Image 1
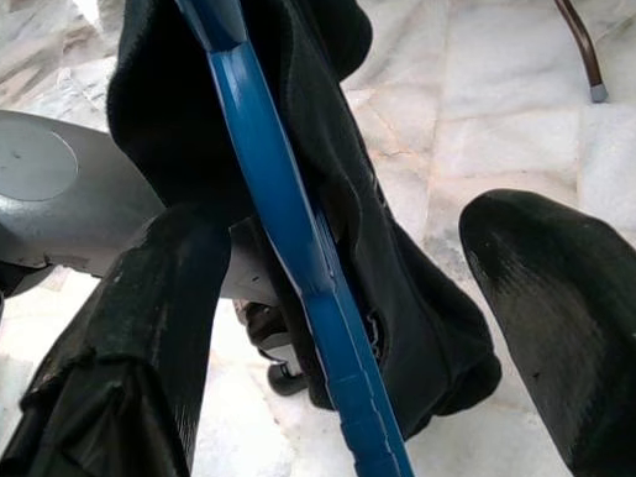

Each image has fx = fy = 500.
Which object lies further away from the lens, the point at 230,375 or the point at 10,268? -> The point at 230,375.
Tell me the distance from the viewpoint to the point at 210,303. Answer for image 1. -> 81 mm.
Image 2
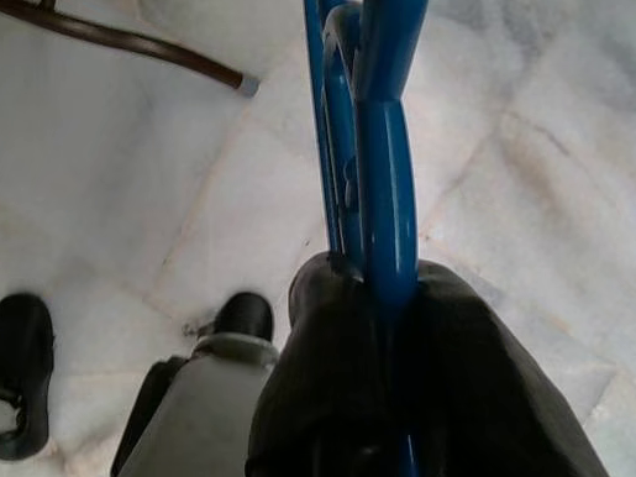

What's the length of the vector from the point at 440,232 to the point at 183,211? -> 325 mm.
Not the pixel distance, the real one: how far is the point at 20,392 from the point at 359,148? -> 615 mm.
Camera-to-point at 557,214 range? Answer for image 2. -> 665 mm.
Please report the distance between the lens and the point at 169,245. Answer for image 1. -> 75 mm.
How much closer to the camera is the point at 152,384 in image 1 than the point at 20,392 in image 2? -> 489 mm.
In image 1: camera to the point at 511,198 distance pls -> 90 mm.
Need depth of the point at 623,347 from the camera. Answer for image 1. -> 59 mm.
